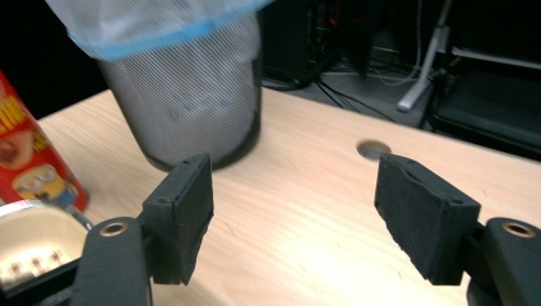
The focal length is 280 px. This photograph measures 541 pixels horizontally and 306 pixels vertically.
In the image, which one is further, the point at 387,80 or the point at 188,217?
the point at 387,80

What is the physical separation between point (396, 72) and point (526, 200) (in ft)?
6.275

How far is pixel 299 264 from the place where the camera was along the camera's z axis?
277mm

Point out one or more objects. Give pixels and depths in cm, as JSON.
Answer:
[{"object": "bin", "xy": [185, 96], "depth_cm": 30.9}, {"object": "can", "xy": [35, 158], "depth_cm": 27.7}]

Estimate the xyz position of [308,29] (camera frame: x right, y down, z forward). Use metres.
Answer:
(0.230, -0.741, 1.669)

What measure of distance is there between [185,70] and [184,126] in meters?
0.072

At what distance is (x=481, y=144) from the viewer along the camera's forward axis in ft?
2.738

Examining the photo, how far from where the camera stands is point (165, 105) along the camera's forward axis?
31.3cm

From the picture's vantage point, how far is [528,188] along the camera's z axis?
1.123 feet

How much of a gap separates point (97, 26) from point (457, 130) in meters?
0.964

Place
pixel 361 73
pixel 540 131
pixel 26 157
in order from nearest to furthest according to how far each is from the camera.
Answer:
pixel 26 157, pixel 540 131, pixel 361 73

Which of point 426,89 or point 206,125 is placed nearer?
point 206,125

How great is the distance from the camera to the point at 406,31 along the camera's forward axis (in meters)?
1.837

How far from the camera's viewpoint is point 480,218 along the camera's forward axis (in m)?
0.309

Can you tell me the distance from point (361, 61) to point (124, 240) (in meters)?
1.876

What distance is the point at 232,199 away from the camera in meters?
0.346

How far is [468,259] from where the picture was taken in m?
0.066

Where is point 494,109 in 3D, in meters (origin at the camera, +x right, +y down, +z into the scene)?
(0.699, -0.136, 0.857)
